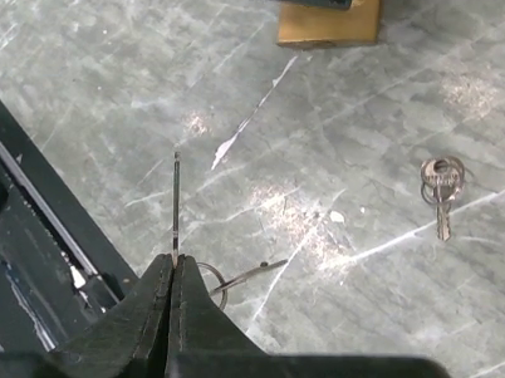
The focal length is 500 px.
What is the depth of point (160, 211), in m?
0.357
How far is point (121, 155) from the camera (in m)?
0.378
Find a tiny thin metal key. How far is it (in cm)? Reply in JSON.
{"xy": [441, 175], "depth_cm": 25.5}
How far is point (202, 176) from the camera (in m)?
0.338
